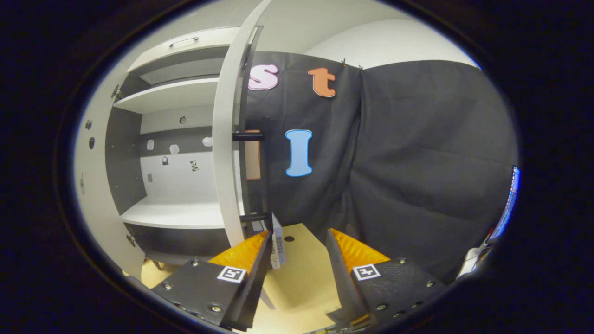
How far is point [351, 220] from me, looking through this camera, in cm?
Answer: 117.8 cm
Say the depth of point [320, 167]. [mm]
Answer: 1004 mm
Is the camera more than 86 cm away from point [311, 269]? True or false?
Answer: False
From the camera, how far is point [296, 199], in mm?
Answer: 1001 mm
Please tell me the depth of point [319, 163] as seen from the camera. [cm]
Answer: 99.9 cm
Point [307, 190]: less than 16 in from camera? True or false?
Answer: False
